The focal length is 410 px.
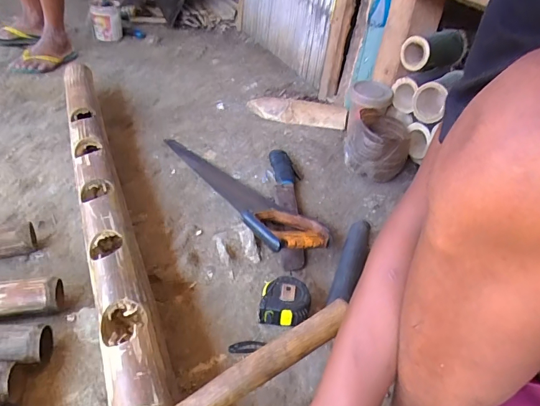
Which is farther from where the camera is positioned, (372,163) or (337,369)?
(372,163)

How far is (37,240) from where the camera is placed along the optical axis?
0.750 m

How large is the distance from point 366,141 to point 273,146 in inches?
9.92

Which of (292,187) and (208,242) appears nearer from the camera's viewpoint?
(208,242)

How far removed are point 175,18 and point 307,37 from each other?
0.881 meters

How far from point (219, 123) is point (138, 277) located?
0.666 metres

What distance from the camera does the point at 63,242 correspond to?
2.479ft

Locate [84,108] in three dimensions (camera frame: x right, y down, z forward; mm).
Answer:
(-445, -227, 974)

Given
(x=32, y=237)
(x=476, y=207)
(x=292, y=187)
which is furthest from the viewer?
(x=292, y=187)

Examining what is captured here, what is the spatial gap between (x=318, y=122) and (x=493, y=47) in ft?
3.099

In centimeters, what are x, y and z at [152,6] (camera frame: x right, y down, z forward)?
(-60.0, -100.3, 208.0)

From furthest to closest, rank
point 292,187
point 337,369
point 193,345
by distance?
point 292,187 > point 193,345 > point 337,369

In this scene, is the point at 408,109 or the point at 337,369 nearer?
the point at 337,369

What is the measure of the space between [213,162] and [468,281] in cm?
82.9

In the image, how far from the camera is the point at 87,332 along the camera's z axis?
594 millimetres

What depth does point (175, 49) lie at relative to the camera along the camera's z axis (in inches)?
66.49

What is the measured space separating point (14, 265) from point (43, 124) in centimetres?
52.3

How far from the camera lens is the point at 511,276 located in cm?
20.5

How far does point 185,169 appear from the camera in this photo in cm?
95.5

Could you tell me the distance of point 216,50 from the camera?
5.823 ft

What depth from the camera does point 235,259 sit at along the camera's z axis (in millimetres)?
740

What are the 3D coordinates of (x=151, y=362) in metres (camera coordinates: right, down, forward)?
(-0.142, 0.190, 0.487)

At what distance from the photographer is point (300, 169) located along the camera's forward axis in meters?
1.011
